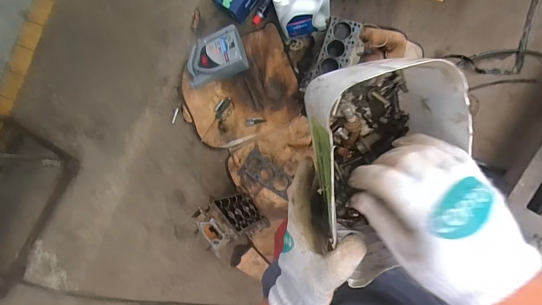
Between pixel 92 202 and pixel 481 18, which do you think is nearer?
pixel 481 18

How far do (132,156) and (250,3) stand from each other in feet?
3.093

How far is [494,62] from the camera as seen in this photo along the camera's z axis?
1306 mm

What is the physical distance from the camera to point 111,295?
150.7 centimetres

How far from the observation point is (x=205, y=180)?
1481 millimetres

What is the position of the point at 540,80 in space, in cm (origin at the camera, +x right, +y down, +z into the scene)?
(105.3, -28.2, 117.3)

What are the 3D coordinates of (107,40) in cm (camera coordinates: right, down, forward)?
(-82.3, -56.2, 154.2)

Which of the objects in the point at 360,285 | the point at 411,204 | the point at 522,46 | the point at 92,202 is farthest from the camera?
the point at 92,202

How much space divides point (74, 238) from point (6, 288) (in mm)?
500

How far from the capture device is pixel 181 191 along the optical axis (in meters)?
1.490

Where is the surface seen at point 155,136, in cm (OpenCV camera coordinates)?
(-57.4, -8.2, 152.2)

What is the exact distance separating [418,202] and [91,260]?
5.575 feet

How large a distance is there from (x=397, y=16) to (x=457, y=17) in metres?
0.261

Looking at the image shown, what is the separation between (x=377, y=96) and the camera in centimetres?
32.3

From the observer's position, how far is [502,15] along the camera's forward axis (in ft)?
4.354

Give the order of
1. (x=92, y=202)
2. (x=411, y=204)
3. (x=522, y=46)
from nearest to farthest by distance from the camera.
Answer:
1. (x=411, y=204)
2. (x=522, y=46)
3. (x=92, y=202)

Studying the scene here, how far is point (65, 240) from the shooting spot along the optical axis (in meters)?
1.516

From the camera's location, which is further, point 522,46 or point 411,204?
point 522,46

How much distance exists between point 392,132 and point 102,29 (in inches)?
65.40

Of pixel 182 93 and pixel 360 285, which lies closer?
pixel 360 285

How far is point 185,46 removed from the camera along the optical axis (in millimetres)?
1521

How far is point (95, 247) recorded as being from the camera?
59.17 inches

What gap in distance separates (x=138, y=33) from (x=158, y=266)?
116.0 cm
